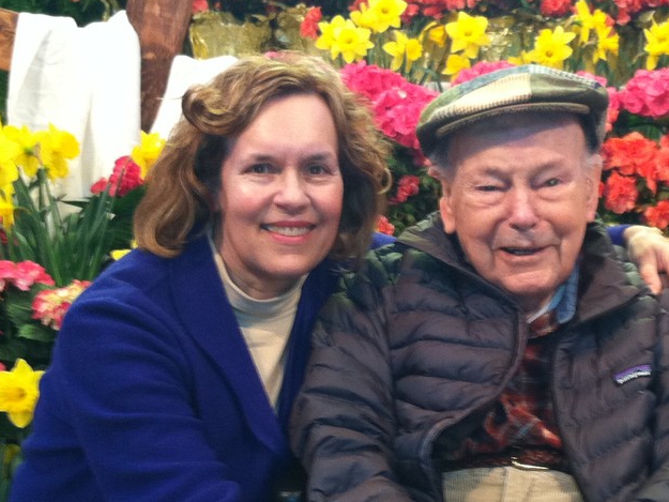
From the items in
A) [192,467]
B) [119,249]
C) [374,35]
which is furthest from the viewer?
[374,35]

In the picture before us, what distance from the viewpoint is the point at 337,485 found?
4.63 ft

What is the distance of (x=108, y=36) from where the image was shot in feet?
8.67

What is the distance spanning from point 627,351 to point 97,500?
0.64 metres

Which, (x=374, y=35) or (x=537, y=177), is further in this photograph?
(x=374, y=35)

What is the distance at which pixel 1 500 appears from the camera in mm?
1959

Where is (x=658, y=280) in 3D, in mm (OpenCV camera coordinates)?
(409, 38, 1558)

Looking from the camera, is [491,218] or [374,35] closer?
[491,218]

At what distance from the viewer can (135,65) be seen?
2.63 metres

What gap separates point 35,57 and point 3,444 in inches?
38.1

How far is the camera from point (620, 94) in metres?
2.32

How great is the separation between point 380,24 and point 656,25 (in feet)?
2.14

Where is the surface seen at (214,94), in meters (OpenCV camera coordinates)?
(-0.14, -0.18, 1.51)

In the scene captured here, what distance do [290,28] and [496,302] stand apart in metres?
1.68

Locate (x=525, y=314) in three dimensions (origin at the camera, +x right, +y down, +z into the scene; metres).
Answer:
(0.24, 0.08, 1.54)

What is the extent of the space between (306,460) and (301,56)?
502 mm

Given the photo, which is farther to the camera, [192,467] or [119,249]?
[119,249]

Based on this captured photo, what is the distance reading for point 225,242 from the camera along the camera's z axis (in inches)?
60.2

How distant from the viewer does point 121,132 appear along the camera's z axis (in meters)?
2.62

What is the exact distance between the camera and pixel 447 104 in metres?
1.54

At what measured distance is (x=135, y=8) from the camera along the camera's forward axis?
266cm

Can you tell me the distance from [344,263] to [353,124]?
0.18 metres

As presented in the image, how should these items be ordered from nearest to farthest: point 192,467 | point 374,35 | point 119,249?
point 192,467 < point 119,249 < point 374,35
